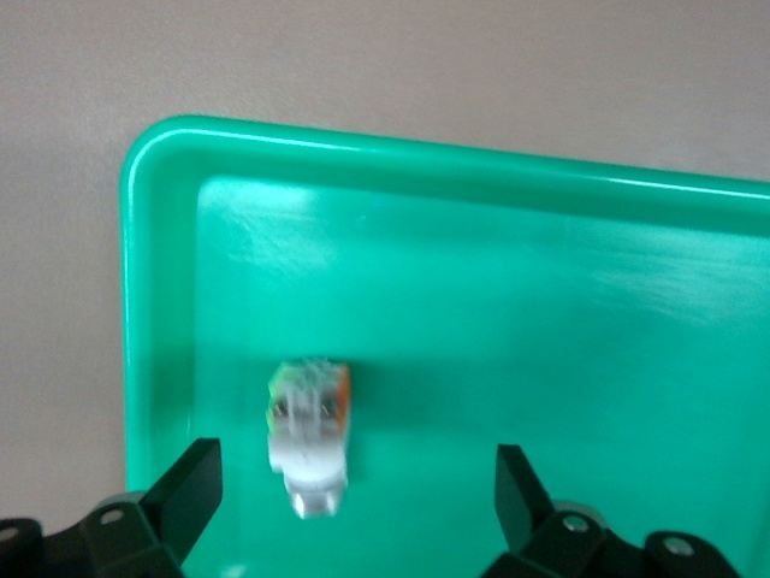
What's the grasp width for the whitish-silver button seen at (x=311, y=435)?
Just about 3.2 centimeters.
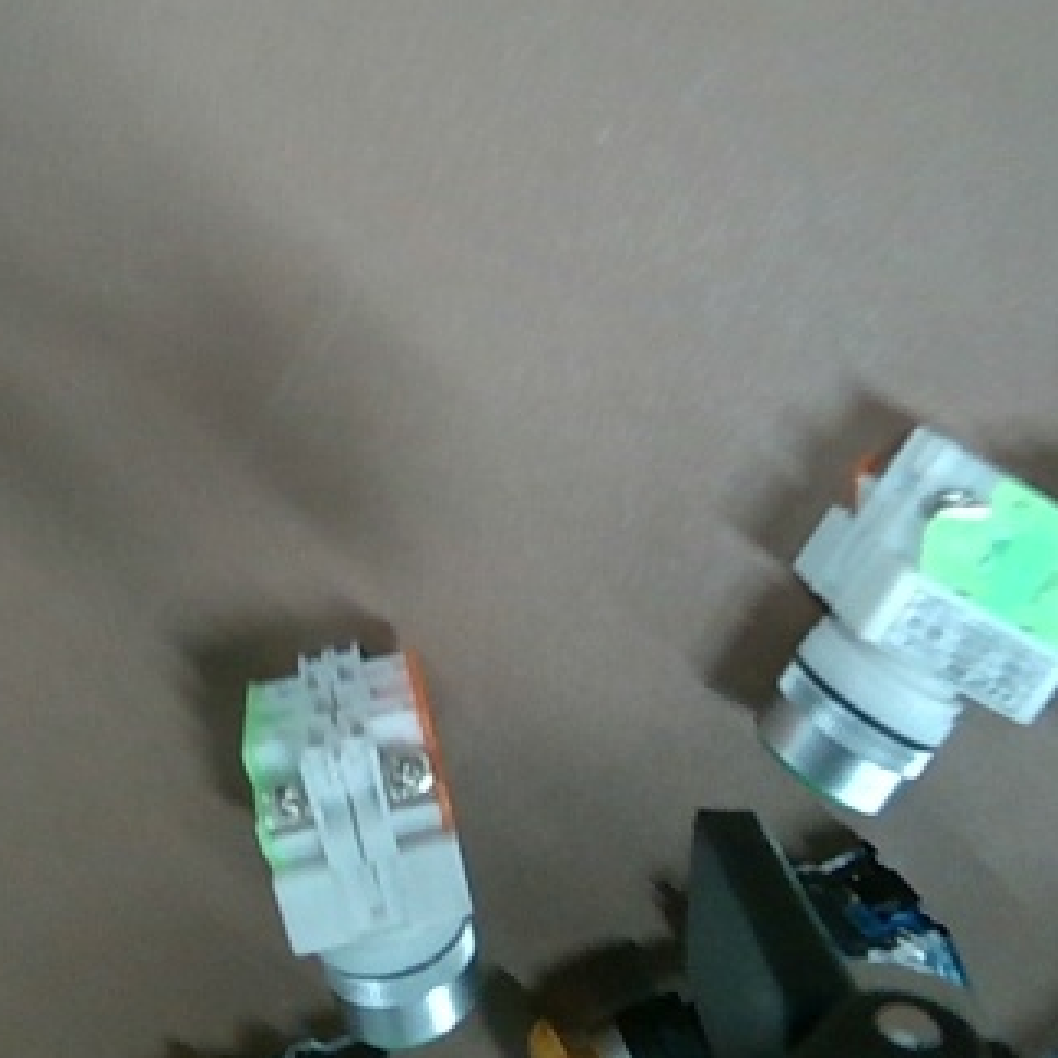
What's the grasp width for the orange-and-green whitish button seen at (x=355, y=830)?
Just about 2.9 centimeters.
